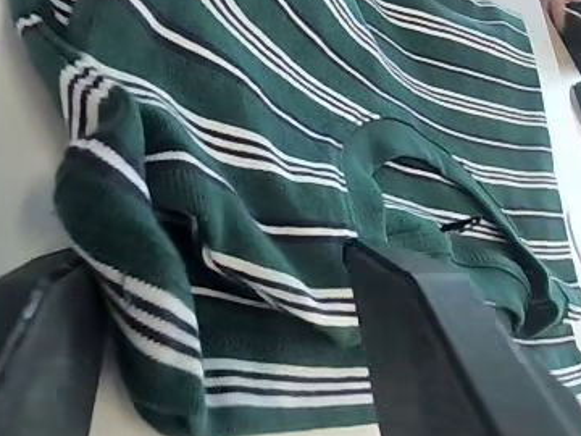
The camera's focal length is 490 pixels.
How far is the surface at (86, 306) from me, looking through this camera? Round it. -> 0.08 m
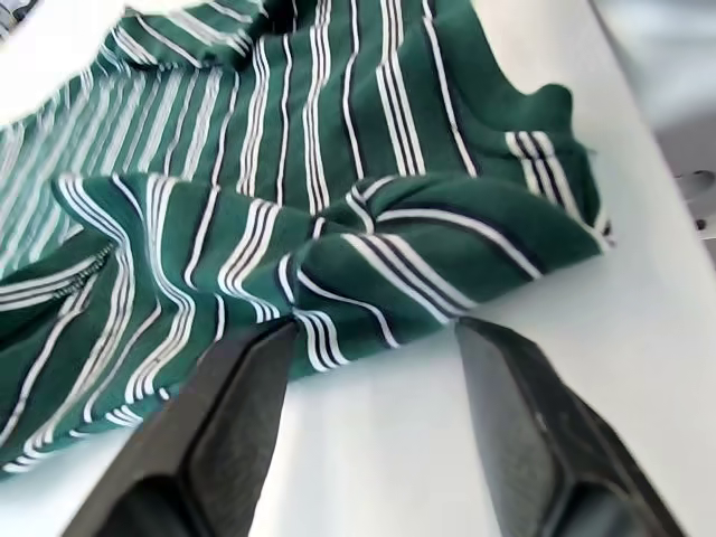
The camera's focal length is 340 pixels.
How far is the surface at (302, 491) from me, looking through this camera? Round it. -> 0.11 m
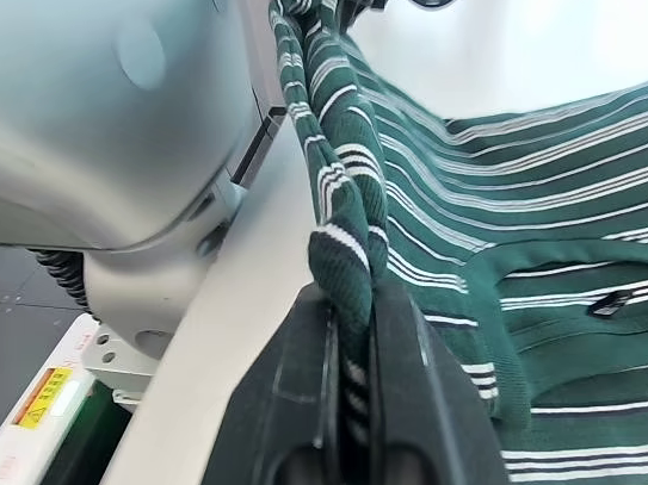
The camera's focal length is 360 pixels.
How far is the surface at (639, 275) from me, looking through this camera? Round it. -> 0.18 m
